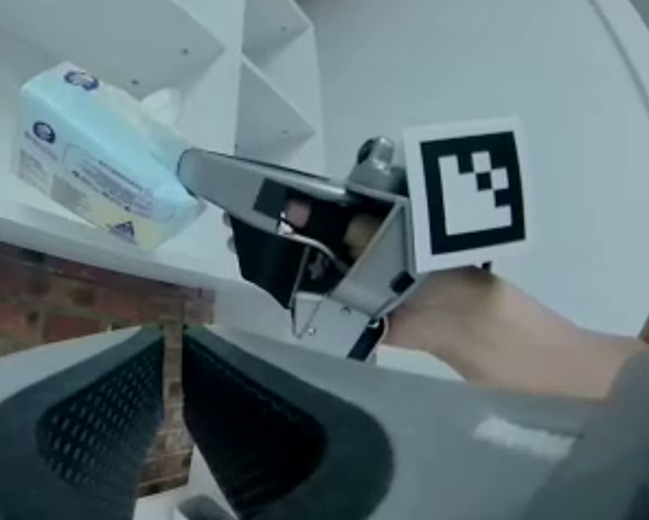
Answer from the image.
> Tell me the distance from the camera to the point at [408, 251].
16.0 cm.
> Is the point at [424, 71] more in the foreground than the point at [321, 233]?
No.
> What's the distance from my viewpoint to the point at [310, 71]?
70.2 cm.
